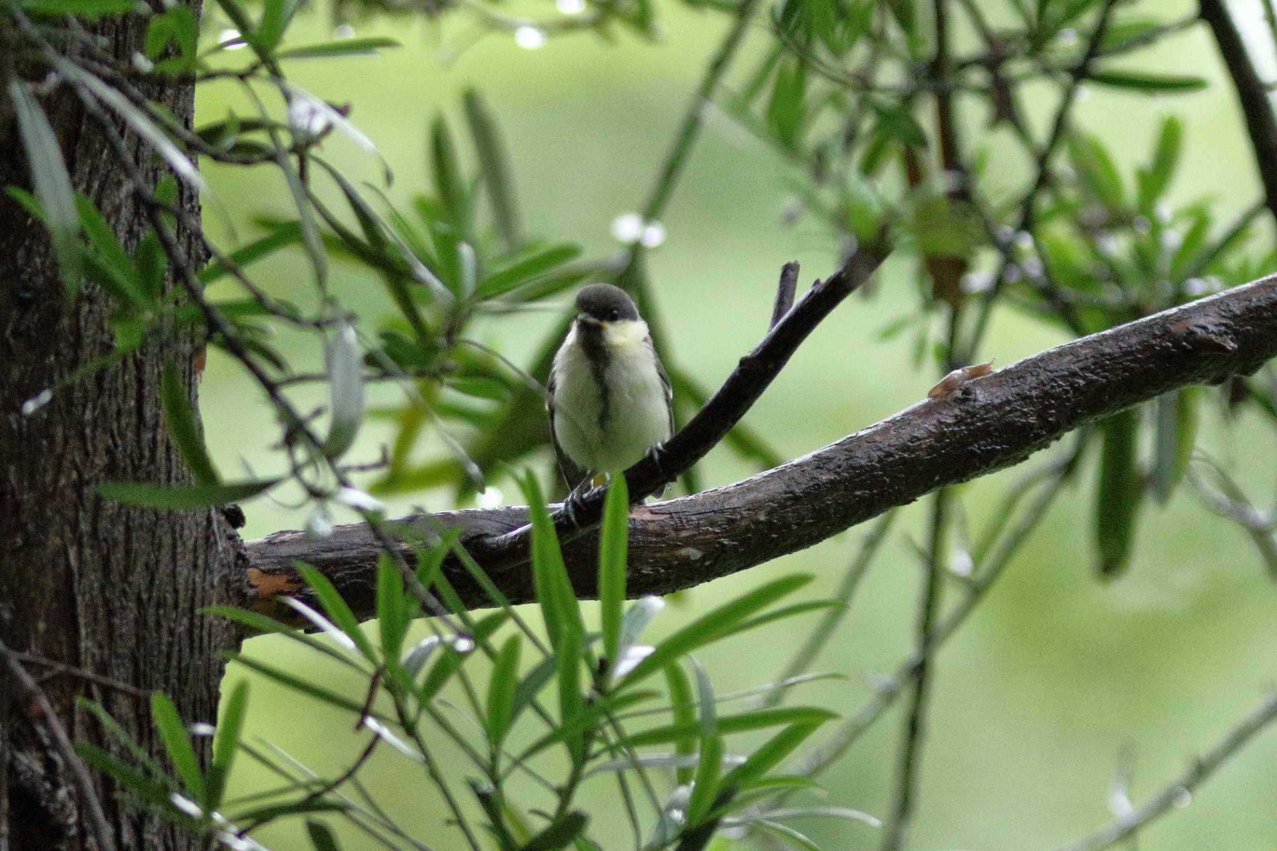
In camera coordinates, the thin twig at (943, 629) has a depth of 104.4 cm.
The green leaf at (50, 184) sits 59.8 cm from the camera.
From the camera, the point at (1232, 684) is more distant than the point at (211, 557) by 67.5 cm.
